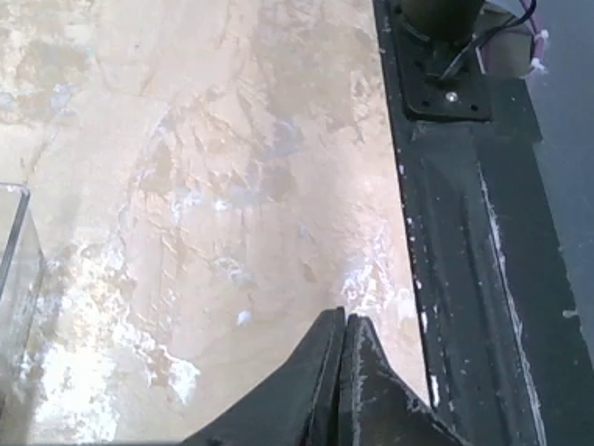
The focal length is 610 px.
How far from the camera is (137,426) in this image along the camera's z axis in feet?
1.062

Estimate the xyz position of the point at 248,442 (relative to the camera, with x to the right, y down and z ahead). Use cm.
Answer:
(-0.6, 2.7, 7.5)

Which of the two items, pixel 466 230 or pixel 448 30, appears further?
pixel 448 30

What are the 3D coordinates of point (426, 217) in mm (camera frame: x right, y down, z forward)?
(89, -4, 413)

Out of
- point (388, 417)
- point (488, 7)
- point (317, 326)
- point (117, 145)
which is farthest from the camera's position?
point (488, 7)

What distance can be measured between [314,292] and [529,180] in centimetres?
19.0

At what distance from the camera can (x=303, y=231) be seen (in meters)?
0.396

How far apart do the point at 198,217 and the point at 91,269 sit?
2.69 inches

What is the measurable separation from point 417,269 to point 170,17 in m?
0.262

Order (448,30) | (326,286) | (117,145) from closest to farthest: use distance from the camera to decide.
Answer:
(326,286) → (117,145) → (448,30)

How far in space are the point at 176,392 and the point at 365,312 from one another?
0.118 m

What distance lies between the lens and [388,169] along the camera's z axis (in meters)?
0.432

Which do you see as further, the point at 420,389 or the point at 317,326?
the point at 420,389

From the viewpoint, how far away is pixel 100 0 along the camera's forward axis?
464mm

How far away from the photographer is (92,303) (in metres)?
0.353

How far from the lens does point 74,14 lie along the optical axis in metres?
0.454

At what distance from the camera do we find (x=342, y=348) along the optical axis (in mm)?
115

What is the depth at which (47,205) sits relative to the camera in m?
0.378

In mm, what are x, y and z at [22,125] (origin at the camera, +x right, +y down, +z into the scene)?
(-169, -61, 402)

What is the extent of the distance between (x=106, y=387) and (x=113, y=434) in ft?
0.080

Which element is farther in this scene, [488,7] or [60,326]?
[488,7]

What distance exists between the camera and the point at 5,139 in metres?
0.395

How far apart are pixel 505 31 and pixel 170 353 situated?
388 mm
